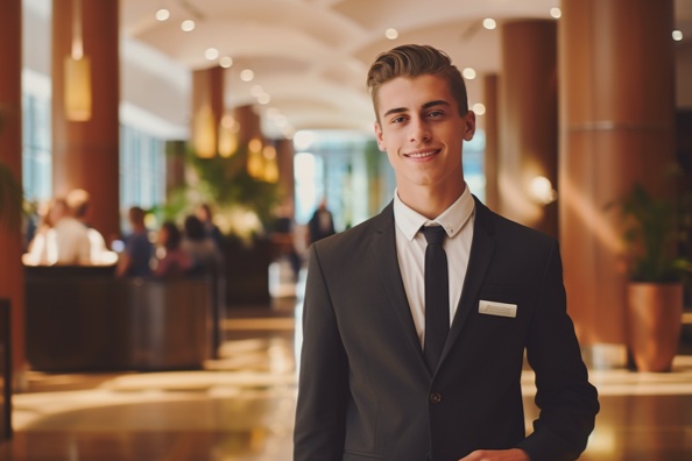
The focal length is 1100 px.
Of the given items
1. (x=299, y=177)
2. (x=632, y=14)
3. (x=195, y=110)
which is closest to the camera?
(x=632, y=14)

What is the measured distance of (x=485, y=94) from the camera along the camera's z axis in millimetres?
24341

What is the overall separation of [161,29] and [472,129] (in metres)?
18.8

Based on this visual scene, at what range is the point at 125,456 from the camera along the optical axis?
6.43 meters

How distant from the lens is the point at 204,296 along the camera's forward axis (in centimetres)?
1027

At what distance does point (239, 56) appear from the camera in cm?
2331

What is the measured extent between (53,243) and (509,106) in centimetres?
916

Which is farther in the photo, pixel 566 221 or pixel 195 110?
pixel 195 110

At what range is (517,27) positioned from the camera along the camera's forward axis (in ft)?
59.1

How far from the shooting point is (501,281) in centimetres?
193

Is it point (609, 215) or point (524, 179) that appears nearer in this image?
point (609, 215)

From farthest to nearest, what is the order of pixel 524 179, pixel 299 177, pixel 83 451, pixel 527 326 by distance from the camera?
pixel 299 177
pixel 524 179
pixel 83 451
pixel 527 326

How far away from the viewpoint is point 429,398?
1.88m

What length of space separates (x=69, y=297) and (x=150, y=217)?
1425 centimetres

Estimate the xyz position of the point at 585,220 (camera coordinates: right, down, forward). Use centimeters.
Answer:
(225, -9, 1033)

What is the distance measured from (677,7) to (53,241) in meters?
8.59

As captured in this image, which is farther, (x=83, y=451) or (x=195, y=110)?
(x=195, y=110)

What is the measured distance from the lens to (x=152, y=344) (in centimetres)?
1016

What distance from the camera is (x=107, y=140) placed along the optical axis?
13.4 meters

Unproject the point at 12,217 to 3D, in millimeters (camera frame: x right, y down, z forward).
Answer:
(-1942, -78, 6404)

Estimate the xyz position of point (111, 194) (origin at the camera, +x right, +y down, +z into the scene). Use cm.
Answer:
(-288, -44, 1353)

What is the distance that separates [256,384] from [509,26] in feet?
34.8

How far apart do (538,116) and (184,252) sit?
8.71 meters
